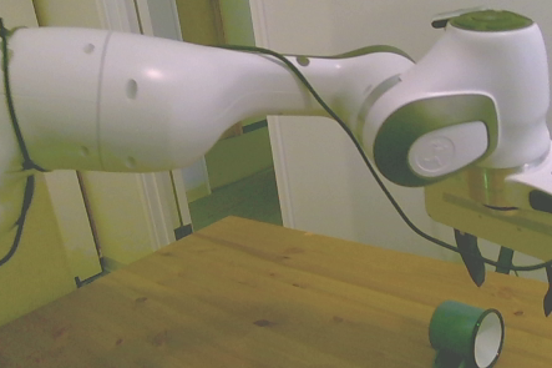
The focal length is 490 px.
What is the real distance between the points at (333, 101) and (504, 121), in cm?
16.1
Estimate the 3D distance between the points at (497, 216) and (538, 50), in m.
0.181
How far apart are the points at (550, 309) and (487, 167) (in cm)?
20.6
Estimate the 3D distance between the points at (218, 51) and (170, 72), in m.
0.083
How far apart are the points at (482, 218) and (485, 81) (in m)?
0.183
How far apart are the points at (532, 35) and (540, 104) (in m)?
0.061
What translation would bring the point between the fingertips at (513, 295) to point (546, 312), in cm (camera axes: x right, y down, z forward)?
1.8, 0.8, -4.0
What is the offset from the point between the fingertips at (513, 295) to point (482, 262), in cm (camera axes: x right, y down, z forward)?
-3.1, -3.5, 1.7
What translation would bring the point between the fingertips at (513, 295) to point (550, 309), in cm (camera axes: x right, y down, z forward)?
1.9, 0.4, -4.7
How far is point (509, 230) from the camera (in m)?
0.504
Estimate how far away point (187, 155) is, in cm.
38.4
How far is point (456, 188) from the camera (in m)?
0.527
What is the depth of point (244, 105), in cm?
46.4
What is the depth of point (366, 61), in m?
0.469
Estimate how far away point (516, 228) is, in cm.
49.6
